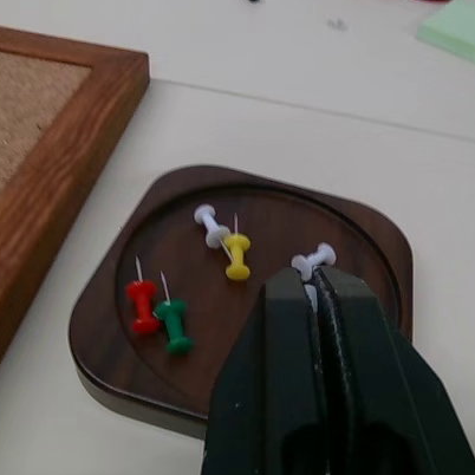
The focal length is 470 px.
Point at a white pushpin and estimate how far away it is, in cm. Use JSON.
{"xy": [203, 212], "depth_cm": 16.3}
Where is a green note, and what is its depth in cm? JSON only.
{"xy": [467, 28], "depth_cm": 32.8}
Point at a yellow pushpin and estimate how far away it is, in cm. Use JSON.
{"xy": [238, 243], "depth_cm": 15.6}
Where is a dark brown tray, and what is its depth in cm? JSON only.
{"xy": [128, 370], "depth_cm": 12.3}
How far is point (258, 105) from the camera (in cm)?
23.6
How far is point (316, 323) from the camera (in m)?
0.077
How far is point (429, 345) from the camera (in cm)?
15.3
